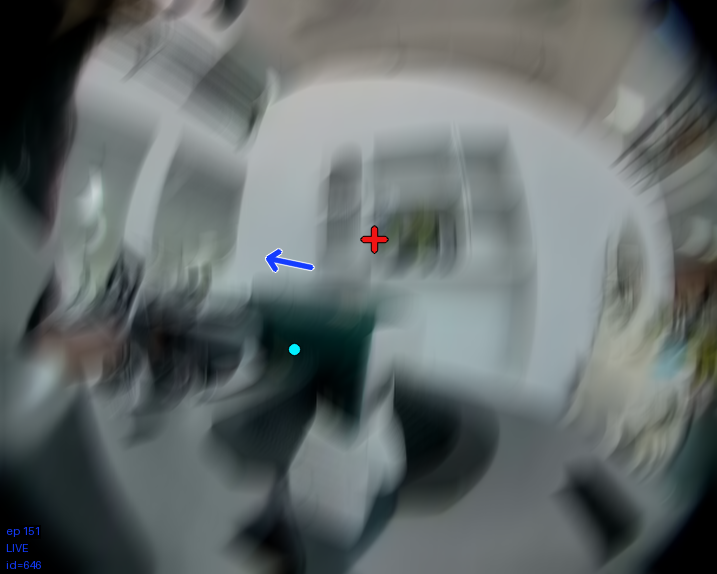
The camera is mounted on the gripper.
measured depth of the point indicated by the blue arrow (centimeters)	128.5
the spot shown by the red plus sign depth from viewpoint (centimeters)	81.0
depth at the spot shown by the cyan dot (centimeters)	11.7
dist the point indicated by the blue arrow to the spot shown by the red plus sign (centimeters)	91.0
